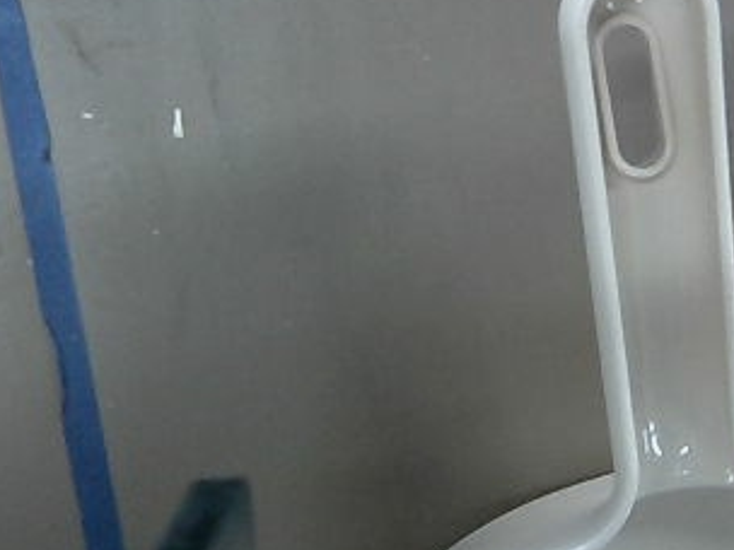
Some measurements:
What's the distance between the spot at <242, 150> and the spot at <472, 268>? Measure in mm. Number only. 70
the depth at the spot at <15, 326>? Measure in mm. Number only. 314
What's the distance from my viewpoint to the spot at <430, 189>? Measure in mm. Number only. 310
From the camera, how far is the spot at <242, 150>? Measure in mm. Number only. 309
